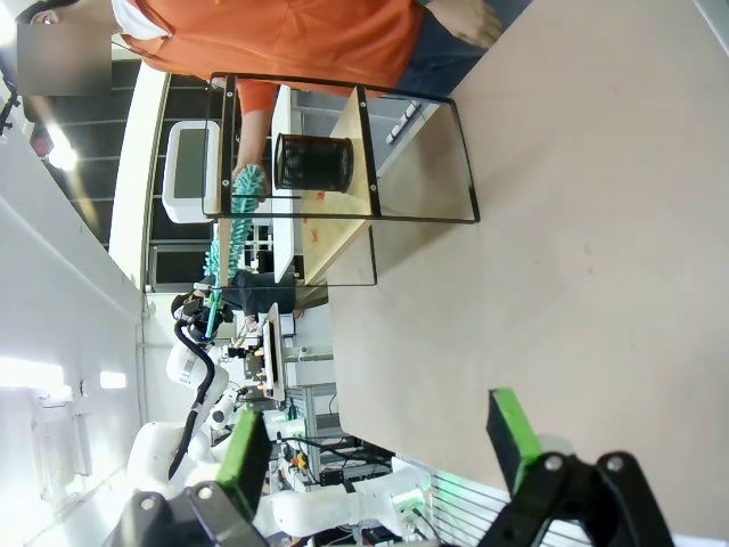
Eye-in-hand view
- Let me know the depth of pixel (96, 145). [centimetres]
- roughly 438.5 cm
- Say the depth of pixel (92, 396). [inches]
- roughly 120.1 in
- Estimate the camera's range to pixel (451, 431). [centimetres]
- roughly 61.9 cm
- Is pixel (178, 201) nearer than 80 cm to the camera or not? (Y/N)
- Y
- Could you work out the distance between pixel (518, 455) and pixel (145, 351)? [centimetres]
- roughly 570.1 cm
